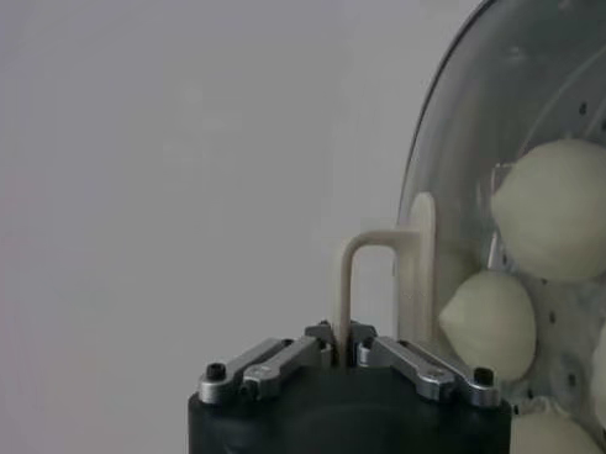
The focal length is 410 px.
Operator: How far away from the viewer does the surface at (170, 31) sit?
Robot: about 51 centimeters
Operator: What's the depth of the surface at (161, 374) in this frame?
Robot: about 49 centimeters
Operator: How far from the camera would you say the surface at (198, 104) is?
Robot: about 50 centimeters
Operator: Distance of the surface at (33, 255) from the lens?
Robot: about 50 centimeters
